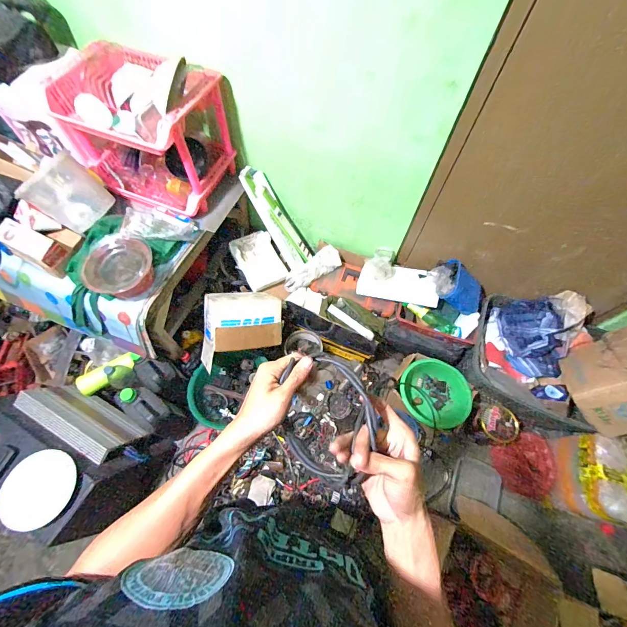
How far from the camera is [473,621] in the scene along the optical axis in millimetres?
1134

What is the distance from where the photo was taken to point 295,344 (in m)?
1.434

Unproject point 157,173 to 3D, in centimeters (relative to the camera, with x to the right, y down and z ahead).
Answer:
(-58.5, -52.5, 115.5)

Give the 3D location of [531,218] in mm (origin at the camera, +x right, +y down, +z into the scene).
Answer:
(765, -336, 1115)

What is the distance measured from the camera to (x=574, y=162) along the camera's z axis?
3.146 feet

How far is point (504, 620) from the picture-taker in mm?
1076

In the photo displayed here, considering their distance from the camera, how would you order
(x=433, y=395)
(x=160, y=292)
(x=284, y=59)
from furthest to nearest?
(x=433, y=395) > (x=160, y=292) > (x=284, y=59)

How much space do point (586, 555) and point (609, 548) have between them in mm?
76

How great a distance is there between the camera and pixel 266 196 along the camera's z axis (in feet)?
4.094

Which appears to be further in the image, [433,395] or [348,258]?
[348,258]

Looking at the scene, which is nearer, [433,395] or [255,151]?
[255,151]

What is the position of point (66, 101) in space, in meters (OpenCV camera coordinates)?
(-0.746, -0.640, 0.924)

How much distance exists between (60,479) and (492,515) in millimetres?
1517

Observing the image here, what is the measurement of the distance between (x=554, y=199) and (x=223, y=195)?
3.868ft

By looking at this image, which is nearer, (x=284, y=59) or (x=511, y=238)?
(x=284, y=59)

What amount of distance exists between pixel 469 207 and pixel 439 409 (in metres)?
0.823

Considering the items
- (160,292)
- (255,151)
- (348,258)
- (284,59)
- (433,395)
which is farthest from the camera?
(348,258)

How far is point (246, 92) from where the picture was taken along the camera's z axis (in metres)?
1.020

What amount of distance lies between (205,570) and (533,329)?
55.44 inches

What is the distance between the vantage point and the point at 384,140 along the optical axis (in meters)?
0.997

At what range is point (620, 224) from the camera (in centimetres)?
101.1

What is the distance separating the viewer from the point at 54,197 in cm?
100.4

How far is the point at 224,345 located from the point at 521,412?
121.5cm
